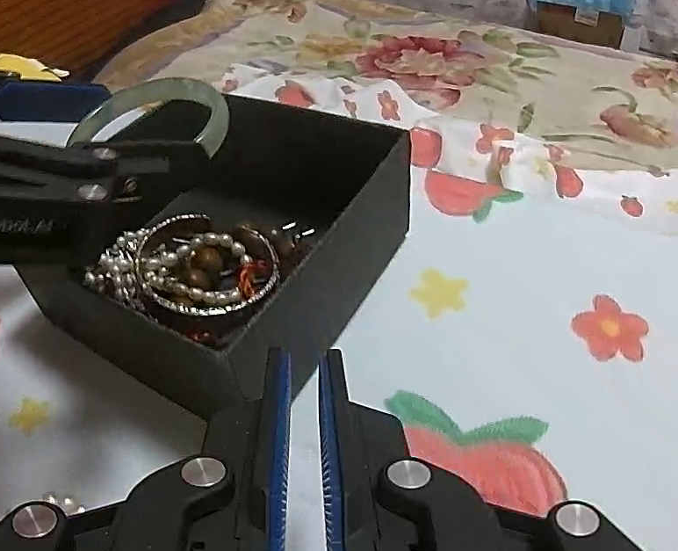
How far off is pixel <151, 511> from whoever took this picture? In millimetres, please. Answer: Pixel <151, 511> sits about 69 millimetres away.
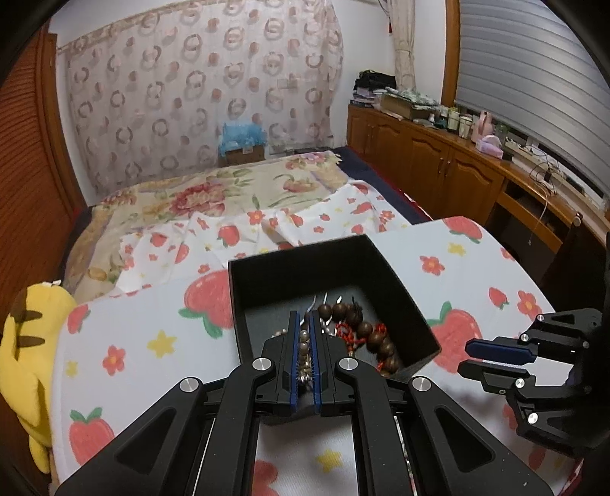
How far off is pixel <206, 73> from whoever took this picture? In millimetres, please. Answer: Pixel <206, 73> sits about 1226 millimetres away.
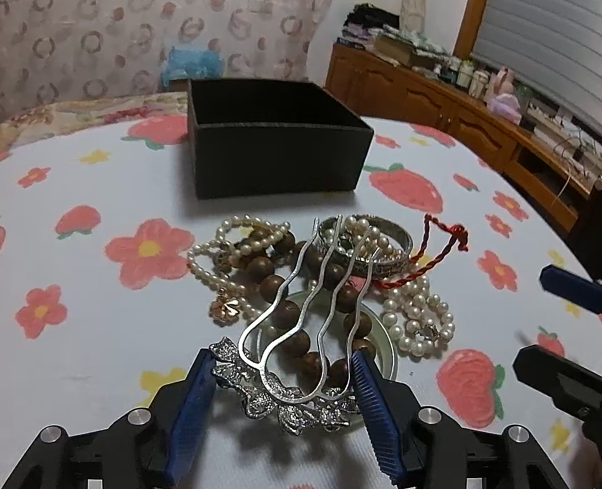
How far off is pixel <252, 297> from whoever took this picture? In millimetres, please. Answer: Pixel <252, 297> sits about 160 millimetres away.
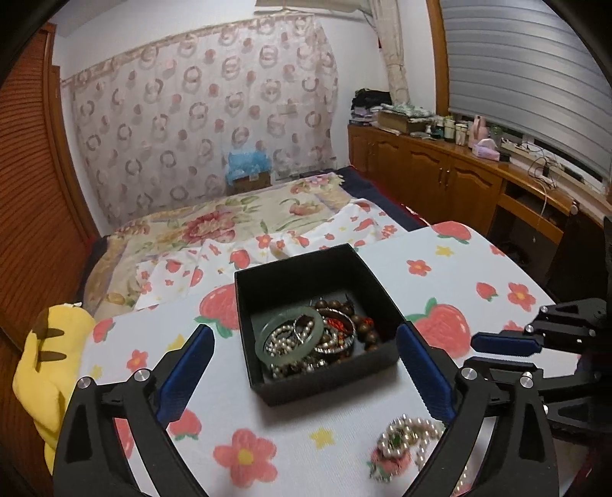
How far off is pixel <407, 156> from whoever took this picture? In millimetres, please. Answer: Pixel <407, 156> sits about 1434 millimetres away.
